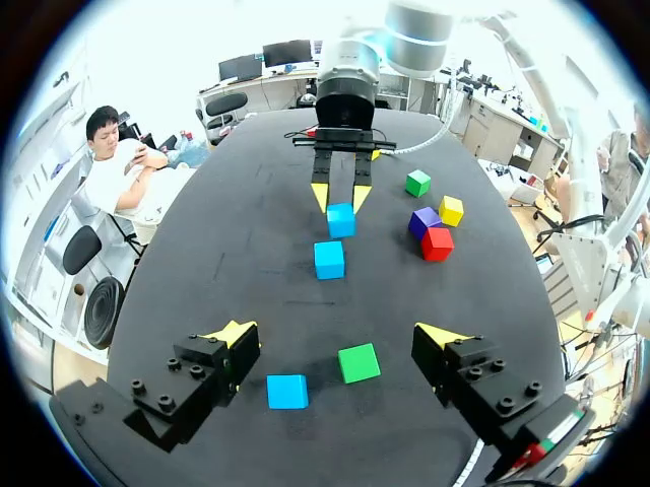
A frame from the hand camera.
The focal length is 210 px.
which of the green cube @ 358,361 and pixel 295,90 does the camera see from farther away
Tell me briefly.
Pixel 295,90, it's more distant.

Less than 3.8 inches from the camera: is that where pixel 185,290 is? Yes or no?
no

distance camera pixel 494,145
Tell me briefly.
Its depth is about 53.7 inches.

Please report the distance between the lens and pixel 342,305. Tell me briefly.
Close to 8.7 inches.

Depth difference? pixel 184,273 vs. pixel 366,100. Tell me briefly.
Pixel 184,273 sits 2.3 inches further back.

